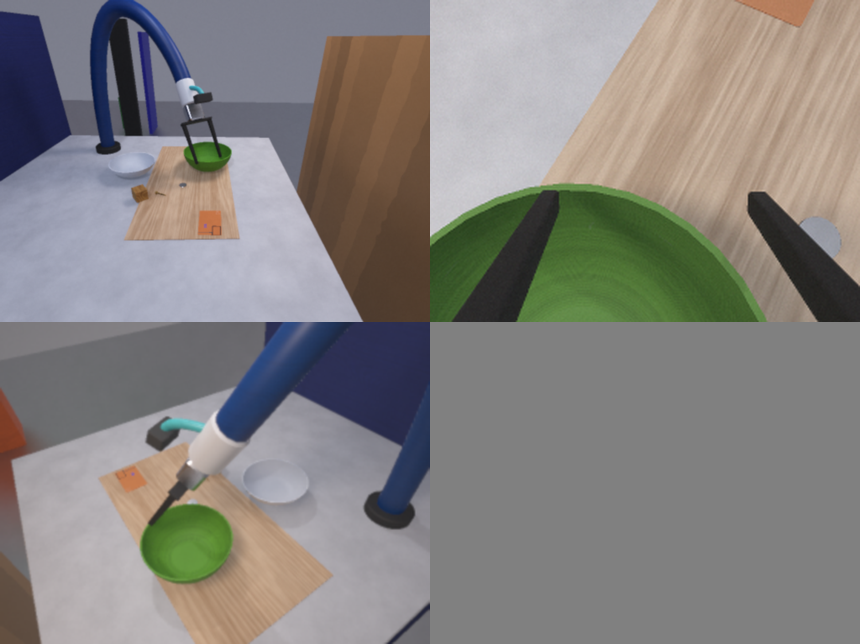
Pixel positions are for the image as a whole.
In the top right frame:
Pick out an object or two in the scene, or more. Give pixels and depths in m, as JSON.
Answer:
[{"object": "bowl", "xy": [582, 316], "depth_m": 0.213}, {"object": "coin", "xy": [824, 233], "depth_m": 0.226}]

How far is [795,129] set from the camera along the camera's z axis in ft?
0.804

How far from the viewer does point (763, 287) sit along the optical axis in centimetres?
22.1

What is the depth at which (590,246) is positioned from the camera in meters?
0.207

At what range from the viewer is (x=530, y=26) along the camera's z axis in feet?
0.883

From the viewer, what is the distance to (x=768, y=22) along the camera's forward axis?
10.49 inches

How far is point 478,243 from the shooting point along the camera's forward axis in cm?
18.7

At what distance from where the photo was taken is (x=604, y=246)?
0.676 ft
